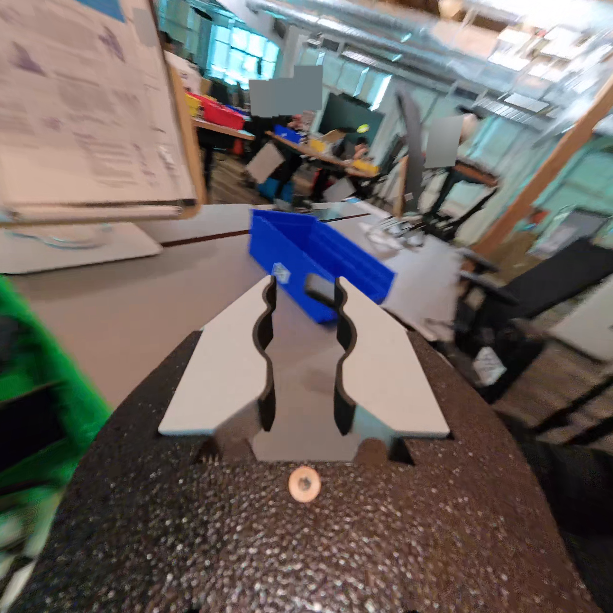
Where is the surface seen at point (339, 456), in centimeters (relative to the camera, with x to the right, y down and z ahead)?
(3.9, 17.6, 30.2)

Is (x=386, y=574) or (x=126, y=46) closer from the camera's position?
(x=386, y=574)

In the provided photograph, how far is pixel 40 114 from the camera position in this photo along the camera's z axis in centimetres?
28.9

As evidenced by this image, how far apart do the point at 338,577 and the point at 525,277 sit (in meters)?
1.709

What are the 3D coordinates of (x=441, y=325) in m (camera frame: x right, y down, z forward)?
(0.356, 0.051, 0.682)

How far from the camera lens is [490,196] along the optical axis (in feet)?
8.330

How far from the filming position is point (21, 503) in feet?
0.623

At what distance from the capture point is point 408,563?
0.041 m

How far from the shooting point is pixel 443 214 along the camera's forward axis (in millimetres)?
3190

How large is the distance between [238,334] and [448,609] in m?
0.079

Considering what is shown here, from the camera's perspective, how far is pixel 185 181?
0.443m

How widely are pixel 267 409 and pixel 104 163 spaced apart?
0.430 metres

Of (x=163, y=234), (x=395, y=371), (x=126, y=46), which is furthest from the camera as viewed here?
(x=163, y=234)

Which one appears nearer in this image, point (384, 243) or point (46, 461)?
point (46, 461)

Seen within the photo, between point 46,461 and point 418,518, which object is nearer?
point 418,518

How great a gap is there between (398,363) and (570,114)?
6317mm

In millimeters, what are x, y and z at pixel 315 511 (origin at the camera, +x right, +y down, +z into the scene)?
(2, 37, 47)

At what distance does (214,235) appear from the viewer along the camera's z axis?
63.1 centimetres

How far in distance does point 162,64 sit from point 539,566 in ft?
1.951

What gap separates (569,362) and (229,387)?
407.5cm

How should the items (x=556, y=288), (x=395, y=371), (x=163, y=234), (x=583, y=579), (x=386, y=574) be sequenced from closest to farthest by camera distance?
(x=386, y=574)
(x=395, y=371)
(x=583, y=579)
(x=163, y=234)
(x=556, y=288)

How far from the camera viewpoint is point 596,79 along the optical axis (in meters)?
3.264

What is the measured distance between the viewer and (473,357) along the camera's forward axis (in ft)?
3.839
